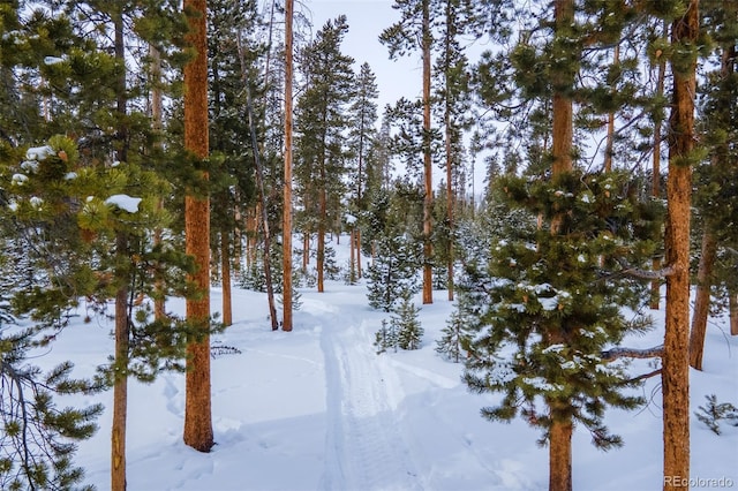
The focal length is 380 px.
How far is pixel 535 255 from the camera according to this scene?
414cm

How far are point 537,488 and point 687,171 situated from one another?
4.41m

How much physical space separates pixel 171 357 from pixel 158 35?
138 inches

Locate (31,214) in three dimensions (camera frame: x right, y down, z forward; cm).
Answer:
(-195, -18, 219)

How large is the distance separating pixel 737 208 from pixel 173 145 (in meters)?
12.3

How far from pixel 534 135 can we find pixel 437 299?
42.0ft

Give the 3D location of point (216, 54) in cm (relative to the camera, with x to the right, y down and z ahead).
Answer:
(-485, -606, 1202)

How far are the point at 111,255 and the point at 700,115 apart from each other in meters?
10.1

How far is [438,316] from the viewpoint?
1450 centimetres

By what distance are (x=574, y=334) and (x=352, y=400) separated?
535 cm

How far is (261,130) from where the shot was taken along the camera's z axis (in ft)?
44.4

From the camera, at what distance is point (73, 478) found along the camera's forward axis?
10.4 feet

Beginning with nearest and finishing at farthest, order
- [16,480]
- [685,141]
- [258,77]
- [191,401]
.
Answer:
[16,480]
[685,141]
[191,401]
[258,77]

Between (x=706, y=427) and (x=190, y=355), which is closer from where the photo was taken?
(x=190, y=355)

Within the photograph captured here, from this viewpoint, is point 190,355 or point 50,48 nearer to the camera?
point 50,48

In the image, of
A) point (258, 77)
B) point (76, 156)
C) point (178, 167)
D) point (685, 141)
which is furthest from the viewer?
point (258, 77)

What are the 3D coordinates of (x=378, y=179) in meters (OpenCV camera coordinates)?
(0.75, -5.09, 29.08)

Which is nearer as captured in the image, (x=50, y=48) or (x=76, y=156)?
(x=76, y=156)

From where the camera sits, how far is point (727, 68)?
804 cm

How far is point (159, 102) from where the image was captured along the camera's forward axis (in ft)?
32.4

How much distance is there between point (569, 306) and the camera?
3699 millimetres

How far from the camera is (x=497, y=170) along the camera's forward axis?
683 centimetres

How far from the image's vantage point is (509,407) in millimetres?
4301
